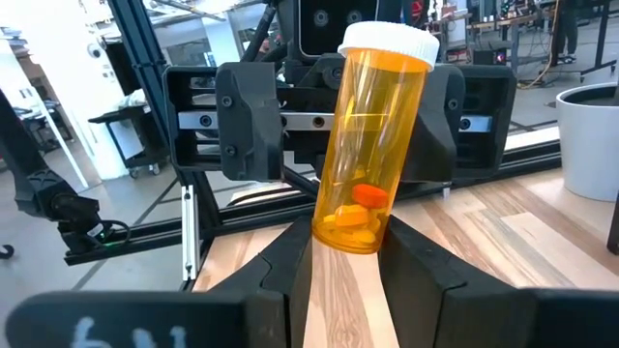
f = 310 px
the depth at the surface at x=97, y=119 in m? Answer in a sentence. The estimated depth of the surface at x=97, y=119 from the camera is 3.422 m.
What distance is the surface at x=90, y=114 from the camera at in m? Answer in a sentence. The camera sees the surface at x=90, y=114 at a depth of 3.609 m.
How much more depth does the surface at x=73, y=169 have than the surface at x=377, y=196 in m? Answer in a sentence. The distance from the camera to the surface at x=73, y=169 exceeds that to the surface at x=377, y=196 by 3.857 m.
how far the surface at x=202, y=73 from the surface at x=90, y=114
[m] Answer in a sentence. distance from the surface at x=202, y=73 to the surface at x=90, y=114 is roughly 4.336 m
Distance of the surface at x=541, y=167 from the lens in m? Answer in a sentence. Looking through the camera, the surface at x=541, y=167 is about 0.540 m away.
How far does the surface at x=97, y=119 sit from the surface at x=377, y=196 in m? Answer in a sentence. Measured in 3D, the distance from the surface at x=377, y=196 to the surface at x=97, y=119 is 4.159 m.
How far off is the surface at x=202, y=73 from whoever took this picture in m? Answer in a sentence. Looking through the camera, the surface at x=202, y=73 is about 0.160 m away.
